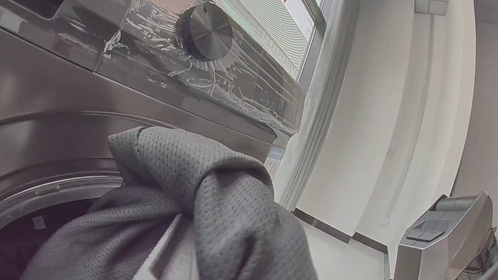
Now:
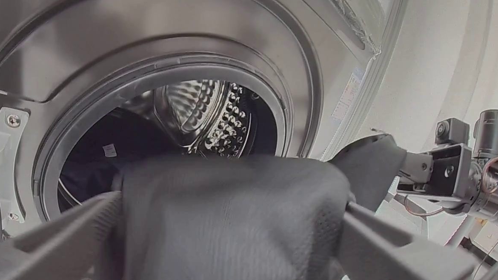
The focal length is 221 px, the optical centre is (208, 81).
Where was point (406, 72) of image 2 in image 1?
[352, 117]
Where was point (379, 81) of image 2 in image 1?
[326, 129]
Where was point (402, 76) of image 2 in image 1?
[349, 121]
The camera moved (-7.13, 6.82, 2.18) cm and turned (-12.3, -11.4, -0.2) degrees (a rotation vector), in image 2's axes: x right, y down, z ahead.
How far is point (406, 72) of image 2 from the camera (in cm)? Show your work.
In image 1: (352, 117)
Lens distortion: too large to triangulate
Depth ≈ 177.4 cm
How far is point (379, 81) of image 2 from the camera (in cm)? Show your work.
In image 1: (326, 129)
Lens distortion: too large to triangulate
Depth ≈ 188.3 cm
